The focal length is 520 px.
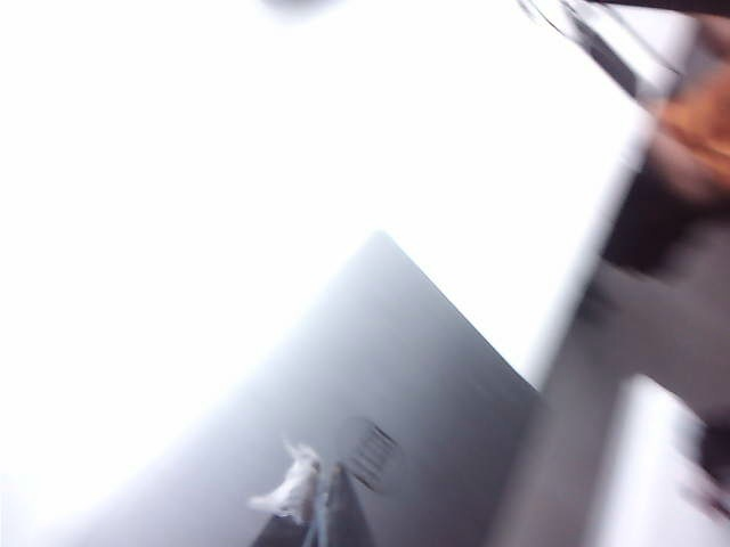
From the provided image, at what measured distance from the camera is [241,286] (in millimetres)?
389

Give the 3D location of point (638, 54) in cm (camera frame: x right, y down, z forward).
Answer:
(52.1, -43.8, 103.0)

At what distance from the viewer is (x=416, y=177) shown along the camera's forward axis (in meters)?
0.543

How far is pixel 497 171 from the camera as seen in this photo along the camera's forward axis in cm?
62.5

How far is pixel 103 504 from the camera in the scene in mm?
294

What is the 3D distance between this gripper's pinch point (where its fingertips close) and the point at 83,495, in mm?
263

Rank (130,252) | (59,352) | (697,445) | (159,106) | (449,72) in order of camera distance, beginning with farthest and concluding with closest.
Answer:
(449,72) → (697,445) → (159,106) → (130,252) → (59,352)

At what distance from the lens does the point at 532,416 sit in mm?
470

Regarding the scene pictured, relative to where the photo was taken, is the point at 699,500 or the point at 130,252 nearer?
the point at 130,252

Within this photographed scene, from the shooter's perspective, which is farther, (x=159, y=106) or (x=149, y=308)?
(x=159, y=106)

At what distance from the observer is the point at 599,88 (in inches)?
34.54

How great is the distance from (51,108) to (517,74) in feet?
1.970

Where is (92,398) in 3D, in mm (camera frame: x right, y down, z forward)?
(-168, 74, 311)

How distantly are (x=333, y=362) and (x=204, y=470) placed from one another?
4.53 inches

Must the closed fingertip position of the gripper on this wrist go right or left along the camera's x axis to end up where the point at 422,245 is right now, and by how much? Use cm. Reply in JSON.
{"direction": "right", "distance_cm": 5.6}

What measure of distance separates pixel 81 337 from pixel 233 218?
14.0 centimetres

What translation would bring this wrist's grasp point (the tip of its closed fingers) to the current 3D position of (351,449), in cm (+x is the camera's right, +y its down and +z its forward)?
(-0.7, 8.6, 27.3)

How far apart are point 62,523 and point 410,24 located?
24.35 inches

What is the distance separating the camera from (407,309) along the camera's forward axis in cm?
44.4

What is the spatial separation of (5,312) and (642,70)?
110.5 centimetres

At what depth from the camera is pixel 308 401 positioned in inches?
14.41

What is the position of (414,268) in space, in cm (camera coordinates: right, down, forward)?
(3.6, -0.6, 46.9)

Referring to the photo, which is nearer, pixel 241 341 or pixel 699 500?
pixel 241 341

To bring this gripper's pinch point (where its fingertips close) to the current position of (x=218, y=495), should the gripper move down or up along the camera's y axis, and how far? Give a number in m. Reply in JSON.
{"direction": "down", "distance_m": 0.096}

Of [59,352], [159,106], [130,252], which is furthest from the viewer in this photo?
[159,106]

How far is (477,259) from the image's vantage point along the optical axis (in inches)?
21.30

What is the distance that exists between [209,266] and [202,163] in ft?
0.292
